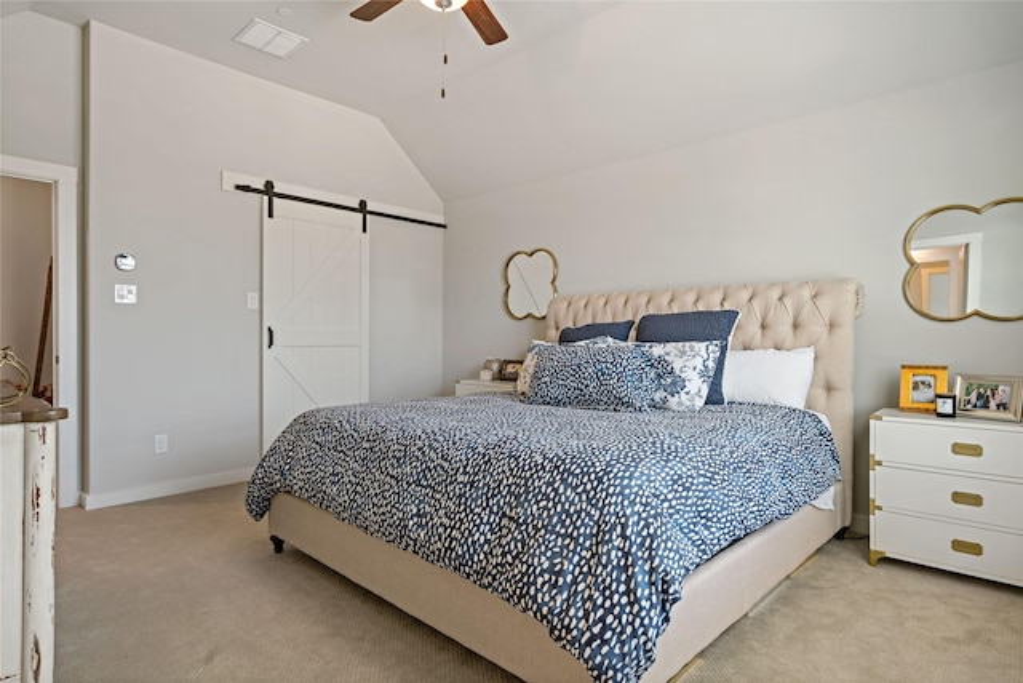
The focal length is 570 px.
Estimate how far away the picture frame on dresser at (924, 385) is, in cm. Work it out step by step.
Opposite edges: (899, 388), (948, 388)
Actual size ≈ 24.4 cm
Apparent size = 948 - 899 = 49 px
Distance = focal length * actual size / apparent size = 570 * 24.4 / 49 = 283.8 cm
